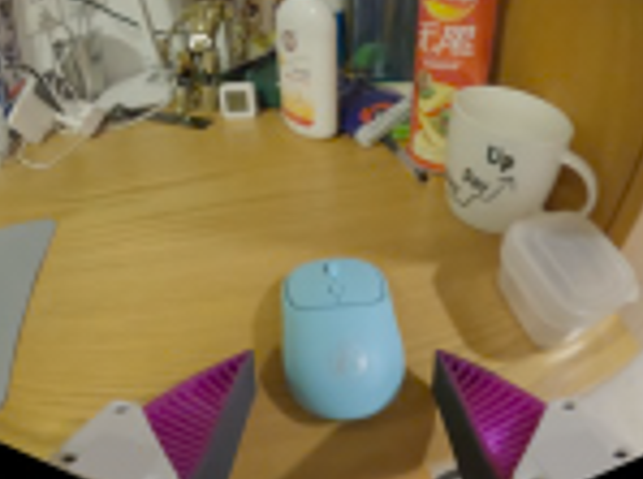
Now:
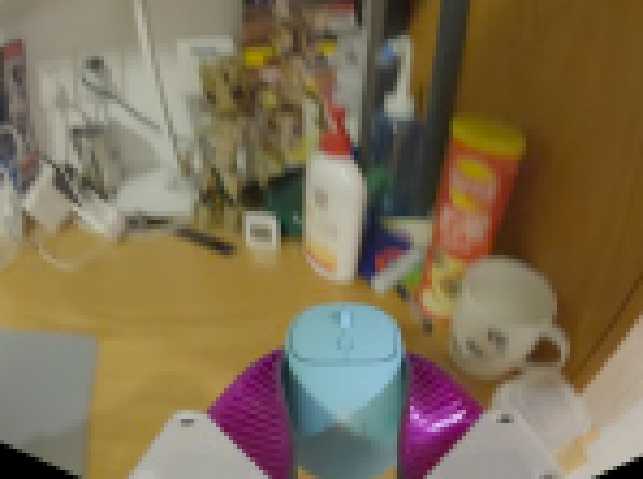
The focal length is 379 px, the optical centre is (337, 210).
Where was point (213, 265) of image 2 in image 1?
[188, 140]
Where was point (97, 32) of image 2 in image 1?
out of view
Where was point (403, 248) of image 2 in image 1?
[391, 101]
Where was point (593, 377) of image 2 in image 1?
[631, 228]
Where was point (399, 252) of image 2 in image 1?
[386, 106]
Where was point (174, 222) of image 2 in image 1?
[152, 109]
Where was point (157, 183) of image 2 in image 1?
[139, 81]
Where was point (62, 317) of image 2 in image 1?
[31, 209]
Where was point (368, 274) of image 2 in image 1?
[352, 128]
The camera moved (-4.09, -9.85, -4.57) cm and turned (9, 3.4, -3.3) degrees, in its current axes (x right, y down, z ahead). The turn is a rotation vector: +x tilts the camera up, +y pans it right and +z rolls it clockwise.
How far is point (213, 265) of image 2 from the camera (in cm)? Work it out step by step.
Same point in image 1: (188, 140)
Lens distortion: too large to triangulate
Depth ~ 45.6 cm
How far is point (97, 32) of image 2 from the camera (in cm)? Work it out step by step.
Same point in image 1: out of view, so can't triangulate
Depth ~ 47.2 cm
